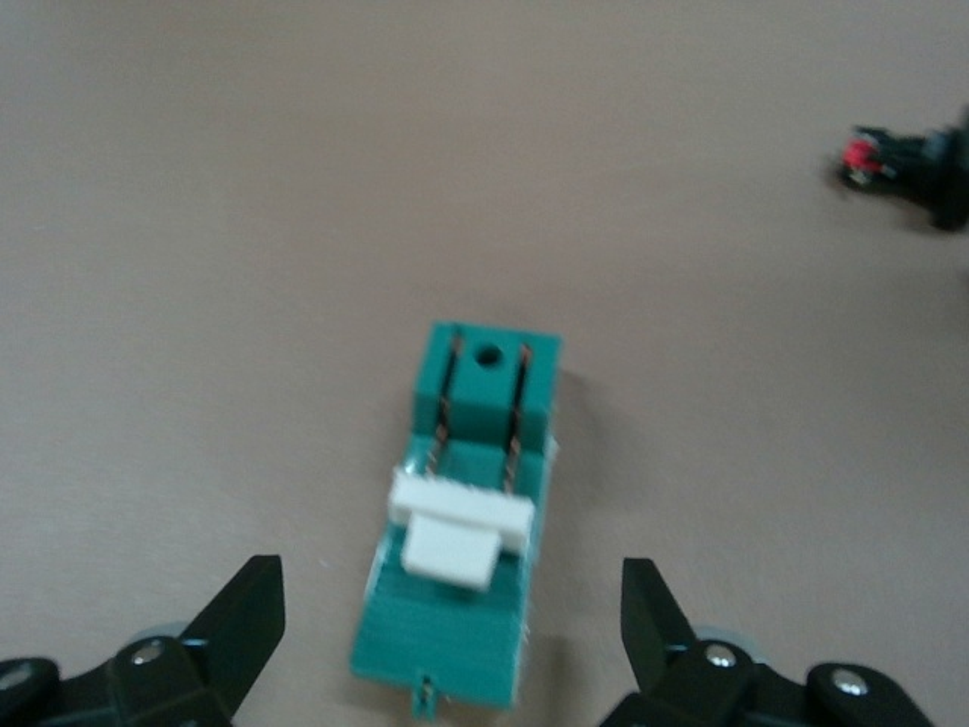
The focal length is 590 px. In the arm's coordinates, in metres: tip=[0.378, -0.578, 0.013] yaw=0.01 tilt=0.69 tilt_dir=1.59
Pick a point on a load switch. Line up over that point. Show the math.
Load switch: at (462, 530)
Where the gripper would land: (452, 592)
Gap right in the image: about 0.004 m
Gap up in the image: about 0.011 m
Image right, in the arm's axes = (cos(yaw), sin(yaw)) = (cos(0.01), sin(0.01)) = (1.000, 0.010)
Image up, in the arm's axes = (-sin(yaw), cos(yaw)) = (-0.010, 1.000)
Move = gap right * image right + gap up * image up = 0.004 * (1.000, 0.010) + 0.011 * (-0.010, 1.000) = (0.004, 0.011) m
New position = tip + move = (0.378, -0.578) + (0.004, 0.011) = (0.382, -0.567) m
Distance to move = sqrt(0.004^2 + 0.011^2) = 0.012 m
Lined up to begin with (within 0.02 m)? 0.012 < 0.02, so yes
